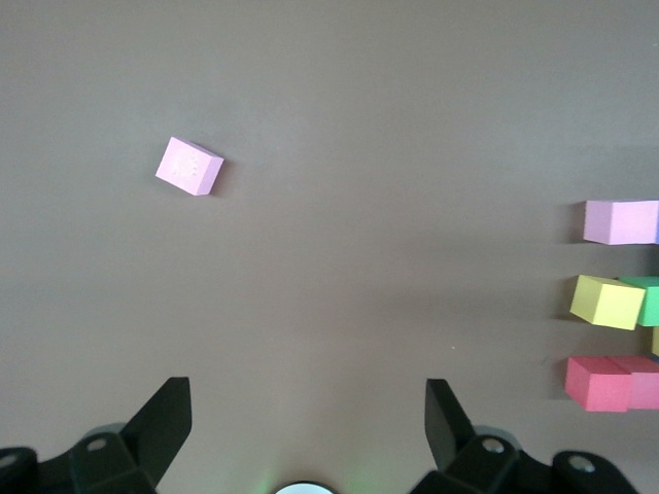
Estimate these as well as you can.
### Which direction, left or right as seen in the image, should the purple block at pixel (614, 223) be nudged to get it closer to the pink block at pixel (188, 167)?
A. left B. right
A. left

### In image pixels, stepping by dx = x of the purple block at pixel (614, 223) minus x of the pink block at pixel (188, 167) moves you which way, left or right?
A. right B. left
A. right

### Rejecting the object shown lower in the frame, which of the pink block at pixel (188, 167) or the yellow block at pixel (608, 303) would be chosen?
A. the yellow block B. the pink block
B. the pink block

